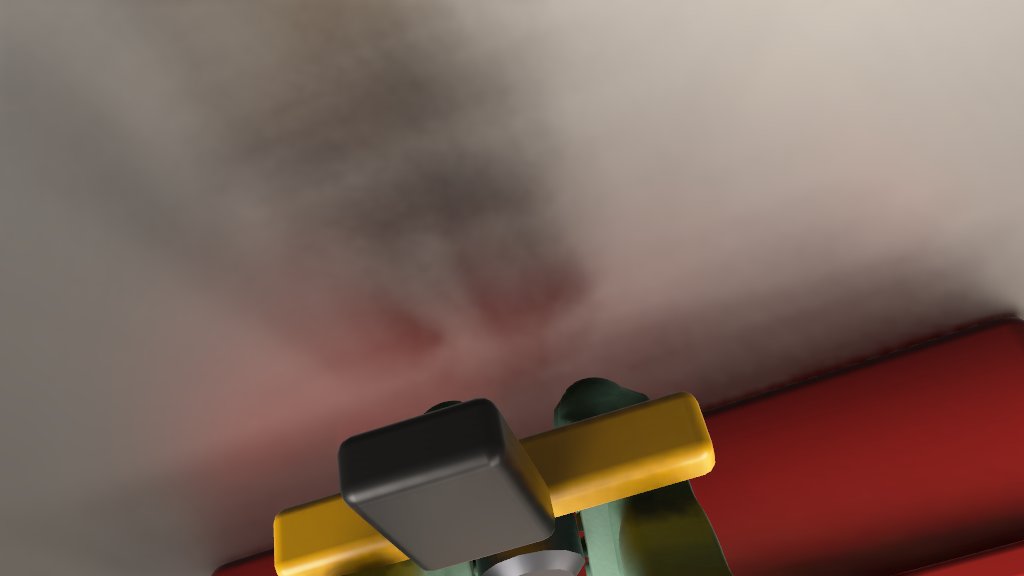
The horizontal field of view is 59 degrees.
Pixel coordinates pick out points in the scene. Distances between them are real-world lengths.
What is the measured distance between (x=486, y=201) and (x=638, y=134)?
25mm

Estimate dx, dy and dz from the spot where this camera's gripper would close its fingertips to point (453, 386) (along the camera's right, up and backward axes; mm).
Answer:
(-16, 12, -18)

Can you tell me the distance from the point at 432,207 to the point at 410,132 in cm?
1.7

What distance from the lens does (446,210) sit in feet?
0.462

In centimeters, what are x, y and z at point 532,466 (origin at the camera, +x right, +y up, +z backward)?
(0.2, -2.1, -10.5)

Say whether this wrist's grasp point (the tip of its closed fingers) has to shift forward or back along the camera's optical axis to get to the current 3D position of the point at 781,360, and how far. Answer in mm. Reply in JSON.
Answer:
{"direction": "forward", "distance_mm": 39}

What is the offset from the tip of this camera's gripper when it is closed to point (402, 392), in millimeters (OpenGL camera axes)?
(-26, 11, -16)

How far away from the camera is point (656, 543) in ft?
0.378

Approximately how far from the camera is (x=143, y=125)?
0.377 ft

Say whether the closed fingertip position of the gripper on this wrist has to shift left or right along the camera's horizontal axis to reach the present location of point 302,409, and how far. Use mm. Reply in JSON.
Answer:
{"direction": "left", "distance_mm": 46}

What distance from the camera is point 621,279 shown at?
0.167 metres

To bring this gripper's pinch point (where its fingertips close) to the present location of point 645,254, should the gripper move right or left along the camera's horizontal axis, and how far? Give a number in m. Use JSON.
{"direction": "right", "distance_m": 0.020}

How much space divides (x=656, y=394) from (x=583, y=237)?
70mm

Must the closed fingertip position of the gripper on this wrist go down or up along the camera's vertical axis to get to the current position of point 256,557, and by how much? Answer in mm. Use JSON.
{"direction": "down", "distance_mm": 39}

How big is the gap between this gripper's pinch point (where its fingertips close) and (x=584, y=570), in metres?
0.054

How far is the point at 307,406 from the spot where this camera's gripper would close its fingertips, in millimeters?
47

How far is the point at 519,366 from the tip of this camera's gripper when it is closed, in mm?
23

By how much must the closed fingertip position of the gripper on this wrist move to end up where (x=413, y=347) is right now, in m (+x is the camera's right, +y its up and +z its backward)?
(-0.022, 0.021, -0.002)

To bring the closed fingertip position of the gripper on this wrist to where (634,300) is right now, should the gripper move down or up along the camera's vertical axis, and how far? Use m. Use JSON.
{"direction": "up", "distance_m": 0.030}

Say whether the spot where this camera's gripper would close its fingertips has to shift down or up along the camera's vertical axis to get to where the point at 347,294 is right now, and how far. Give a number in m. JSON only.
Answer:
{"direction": "up", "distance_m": 0.031}
